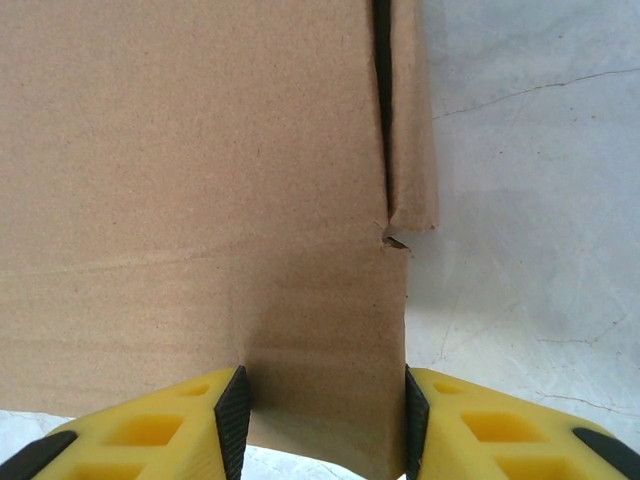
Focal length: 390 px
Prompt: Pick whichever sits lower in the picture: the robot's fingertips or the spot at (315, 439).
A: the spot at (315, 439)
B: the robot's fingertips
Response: A

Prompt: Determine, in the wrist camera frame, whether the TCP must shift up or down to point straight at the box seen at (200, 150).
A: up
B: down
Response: A

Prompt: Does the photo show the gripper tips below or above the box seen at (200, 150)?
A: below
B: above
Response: A

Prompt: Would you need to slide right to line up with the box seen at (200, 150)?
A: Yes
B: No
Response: B

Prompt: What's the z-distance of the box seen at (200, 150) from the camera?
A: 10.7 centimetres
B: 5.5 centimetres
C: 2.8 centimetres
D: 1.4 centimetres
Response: A

